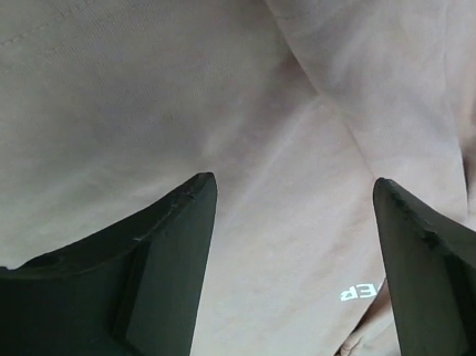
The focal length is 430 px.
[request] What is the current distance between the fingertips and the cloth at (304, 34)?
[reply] 0.054 m
